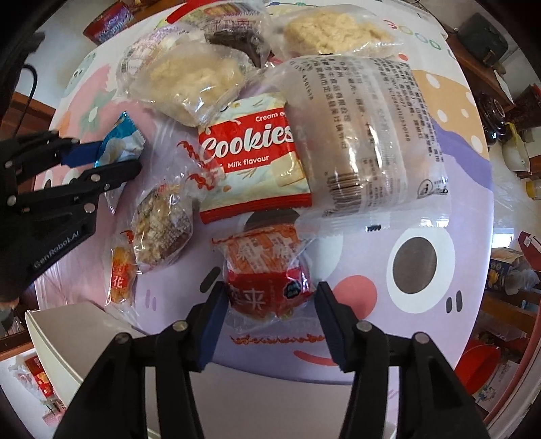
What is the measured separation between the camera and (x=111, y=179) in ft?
0.352

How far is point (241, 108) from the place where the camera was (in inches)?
4.29

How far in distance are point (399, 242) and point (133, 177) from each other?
200 mm

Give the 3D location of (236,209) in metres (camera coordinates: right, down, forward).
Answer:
(-0.021, -0.014, 0.122)

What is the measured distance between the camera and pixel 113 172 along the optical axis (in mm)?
108

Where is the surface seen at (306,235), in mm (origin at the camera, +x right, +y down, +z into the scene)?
(19, 1, 109)

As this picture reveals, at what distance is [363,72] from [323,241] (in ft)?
0.330

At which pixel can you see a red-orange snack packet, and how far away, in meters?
(266, 276), 0.100 meters

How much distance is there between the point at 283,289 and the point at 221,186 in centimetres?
6.7

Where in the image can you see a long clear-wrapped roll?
[361,135]

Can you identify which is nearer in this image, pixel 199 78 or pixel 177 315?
pixel 199 78

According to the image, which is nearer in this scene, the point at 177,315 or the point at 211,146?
the point at 211,146

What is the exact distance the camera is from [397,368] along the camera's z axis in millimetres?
117

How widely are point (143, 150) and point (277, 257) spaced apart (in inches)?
5.45

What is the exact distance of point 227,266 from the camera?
0.108m

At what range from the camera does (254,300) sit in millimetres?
105

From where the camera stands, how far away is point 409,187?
0.083 m

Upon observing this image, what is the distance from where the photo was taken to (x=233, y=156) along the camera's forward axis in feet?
0.369
